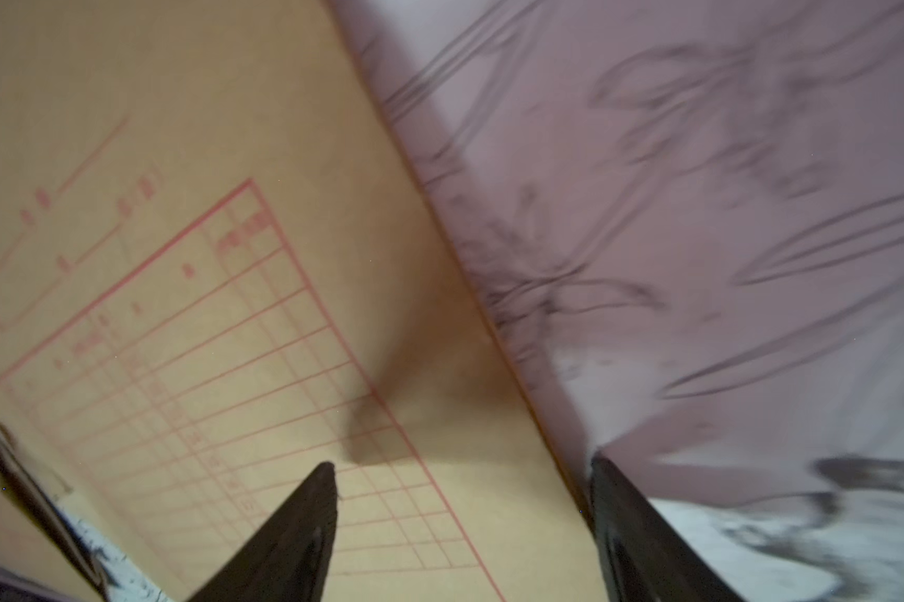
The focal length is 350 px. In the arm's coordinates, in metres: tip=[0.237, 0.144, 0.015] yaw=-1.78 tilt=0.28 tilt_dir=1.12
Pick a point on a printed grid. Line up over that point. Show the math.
Printed grid: at (186, 355)
Where the gripper would land: (466, 475)
Error right in the image ~ -0.088 m
Error up in the image ~ 0.022 m
Image right, in the arm's axes = (cos(yaw), sin(yaw)) = (cos(-1.78), sin(-1.78)) = (-0.208, -0.978)
Image up, in the arm's axes = (-sin(yaw), cos(yaw)) = (0.978, -0.208)
Move = error right * image right + error up * image up = -0.088 * (-0.208, -0.978) + 0.022 * (0.978, -0.208) = (0.040, 0.081) m
Goal = tip + move = (0.237, 0.144) + (0.040, 0.081) = (0.277, 0.225) m
Distance to move = sqrt(0.040**2 + 0.081**2) = 0.090 m
Already lined up (within 0.02 m)? 0.090 >= 0.02, so no
